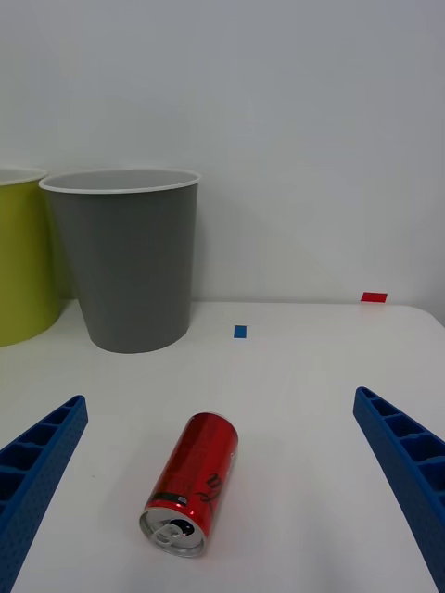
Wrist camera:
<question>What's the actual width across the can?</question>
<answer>5.0 cm</answer>
